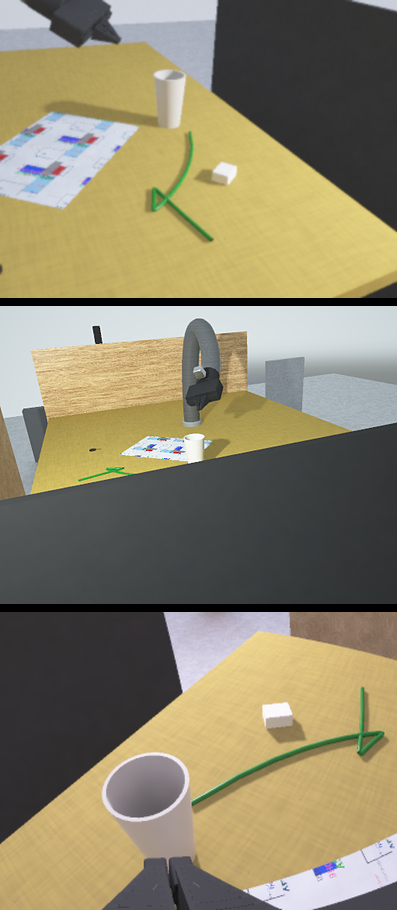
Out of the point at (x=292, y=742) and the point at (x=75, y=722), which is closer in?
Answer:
The point at (x=292, y=742)
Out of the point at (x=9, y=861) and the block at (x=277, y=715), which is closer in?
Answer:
The point at (x=9, y=861)
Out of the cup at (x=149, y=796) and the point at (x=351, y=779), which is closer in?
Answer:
The cup at (x=149, y=796)
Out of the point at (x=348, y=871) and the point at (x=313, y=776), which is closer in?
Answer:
The point at (x=348, y=871)
